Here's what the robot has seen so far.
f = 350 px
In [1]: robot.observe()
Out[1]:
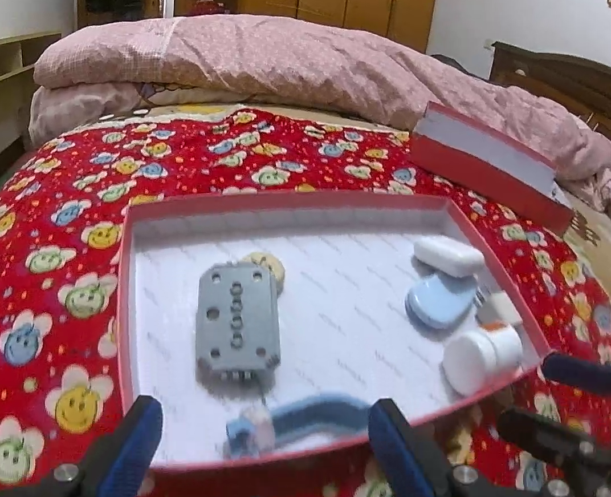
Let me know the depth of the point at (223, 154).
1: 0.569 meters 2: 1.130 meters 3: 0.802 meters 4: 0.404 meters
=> 4: 0.404 meters
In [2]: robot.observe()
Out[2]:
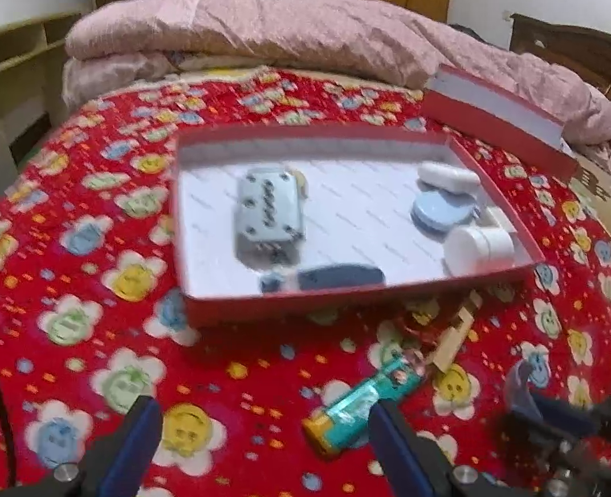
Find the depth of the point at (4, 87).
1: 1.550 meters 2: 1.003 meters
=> 2: 1.003 meters
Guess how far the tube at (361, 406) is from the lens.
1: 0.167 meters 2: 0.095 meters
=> 1: 0.167 meters
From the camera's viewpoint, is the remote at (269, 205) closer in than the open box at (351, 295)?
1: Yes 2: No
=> 2: No
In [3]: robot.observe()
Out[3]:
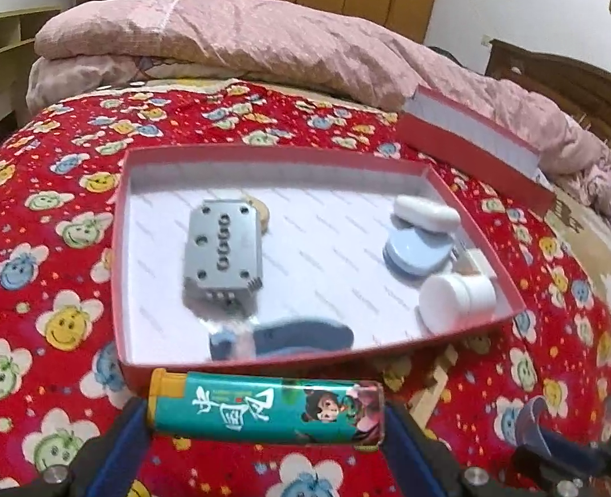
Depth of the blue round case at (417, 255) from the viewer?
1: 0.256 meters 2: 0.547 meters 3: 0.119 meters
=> 1: 0.256 meters
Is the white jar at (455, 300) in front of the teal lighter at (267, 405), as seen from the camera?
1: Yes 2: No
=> 2: No
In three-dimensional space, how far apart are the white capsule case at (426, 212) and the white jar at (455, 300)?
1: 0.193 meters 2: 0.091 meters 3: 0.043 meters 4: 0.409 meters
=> 2: 0.091 meters
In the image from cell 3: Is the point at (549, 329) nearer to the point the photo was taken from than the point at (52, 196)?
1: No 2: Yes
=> 1: No
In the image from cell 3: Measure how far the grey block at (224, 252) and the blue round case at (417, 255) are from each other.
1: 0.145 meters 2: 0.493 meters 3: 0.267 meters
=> 1: 0.145 meters
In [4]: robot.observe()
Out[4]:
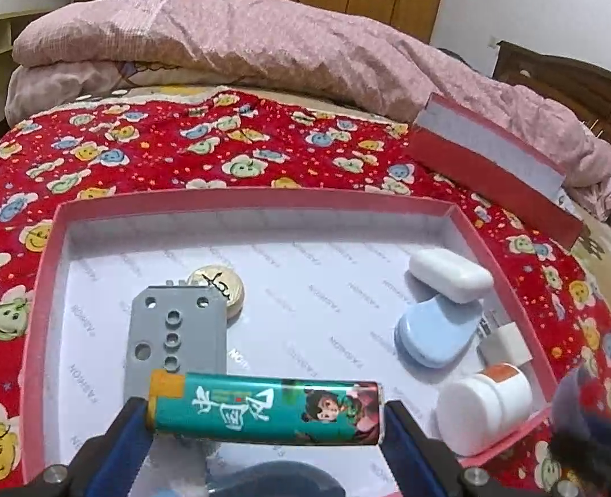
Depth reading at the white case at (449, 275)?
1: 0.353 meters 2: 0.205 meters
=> 2: 0.205 meters
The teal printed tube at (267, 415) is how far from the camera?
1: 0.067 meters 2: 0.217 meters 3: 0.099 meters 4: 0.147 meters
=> 3: 0.099 meters
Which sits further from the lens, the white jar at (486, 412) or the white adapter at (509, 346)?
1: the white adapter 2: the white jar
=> 1: the white adapter
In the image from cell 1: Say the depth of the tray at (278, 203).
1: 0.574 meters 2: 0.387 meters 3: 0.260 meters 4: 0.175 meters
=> 3: 0.260 meters
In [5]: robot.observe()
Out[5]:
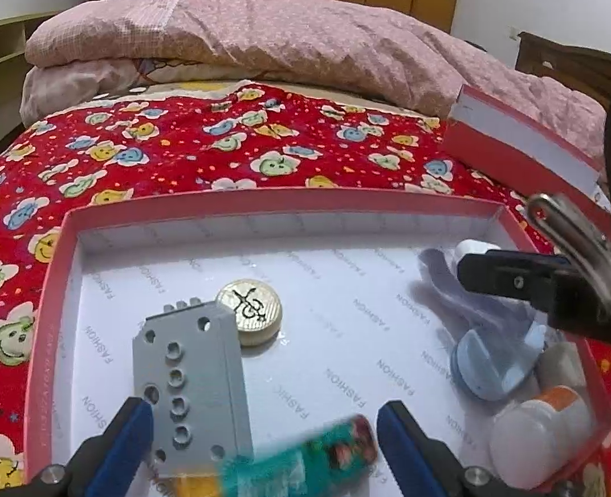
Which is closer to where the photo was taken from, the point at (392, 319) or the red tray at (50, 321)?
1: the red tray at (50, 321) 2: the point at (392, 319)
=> 1: the red tray at (50, 321)
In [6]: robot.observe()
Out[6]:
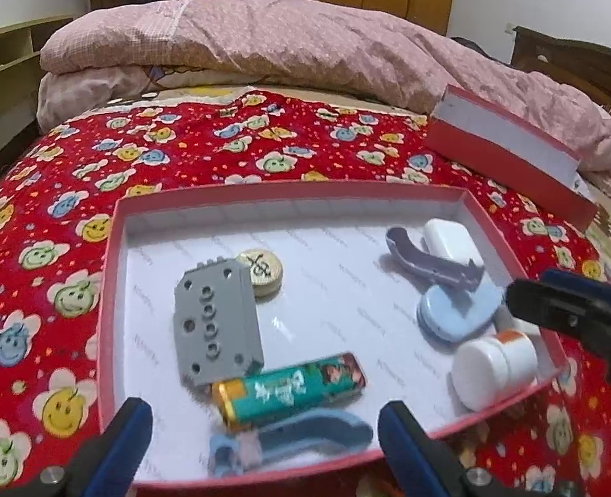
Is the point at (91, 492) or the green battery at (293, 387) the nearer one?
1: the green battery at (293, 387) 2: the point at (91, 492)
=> 2: the point at (91, 492)
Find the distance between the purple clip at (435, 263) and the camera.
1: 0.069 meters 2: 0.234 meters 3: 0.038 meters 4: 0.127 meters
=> 2: 0.234 meters
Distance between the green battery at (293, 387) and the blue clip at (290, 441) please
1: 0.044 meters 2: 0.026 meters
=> 2: 0.026 meters
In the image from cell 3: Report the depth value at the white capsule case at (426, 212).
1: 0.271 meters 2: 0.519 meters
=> 1: 0.271 meters
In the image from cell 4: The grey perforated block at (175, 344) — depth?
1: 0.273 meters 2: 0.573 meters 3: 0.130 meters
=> 3: 0.130 meters
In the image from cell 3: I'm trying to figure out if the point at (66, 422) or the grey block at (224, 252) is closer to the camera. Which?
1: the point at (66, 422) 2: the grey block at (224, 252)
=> 1: the point at (66, 422)
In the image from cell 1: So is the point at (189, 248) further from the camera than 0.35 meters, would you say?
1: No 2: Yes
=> 1: No
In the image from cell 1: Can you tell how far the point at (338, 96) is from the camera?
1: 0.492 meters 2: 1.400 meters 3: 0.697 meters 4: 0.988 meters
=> 3: 0.697 meters
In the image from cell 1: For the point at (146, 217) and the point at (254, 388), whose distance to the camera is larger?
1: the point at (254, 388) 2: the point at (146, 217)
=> 2: the point at (146, 217)
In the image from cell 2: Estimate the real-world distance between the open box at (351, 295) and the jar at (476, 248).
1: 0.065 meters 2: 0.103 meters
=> 2: 0.103 meters
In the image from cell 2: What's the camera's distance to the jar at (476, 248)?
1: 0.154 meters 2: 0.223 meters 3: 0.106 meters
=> 2: 0.223 meters
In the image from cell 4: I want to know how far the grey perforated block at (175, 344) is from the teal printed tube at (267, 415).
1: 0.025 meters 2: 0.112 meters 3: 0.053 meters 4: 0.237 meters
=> 3: 0.053 meters
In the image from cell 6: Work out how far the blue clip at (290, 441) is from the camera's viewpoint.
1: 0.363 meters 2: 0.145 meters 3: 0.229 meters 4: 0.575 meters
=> 2: 0.145 meters
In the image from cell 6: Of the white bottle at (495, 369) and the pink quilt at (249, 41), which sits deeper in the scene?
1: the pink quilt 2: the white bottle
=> 1: the pink quilt
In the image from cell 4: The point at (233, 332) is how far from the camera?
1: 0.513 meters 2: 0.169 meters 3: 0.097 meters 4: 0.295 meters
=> 2: 0.169 meters
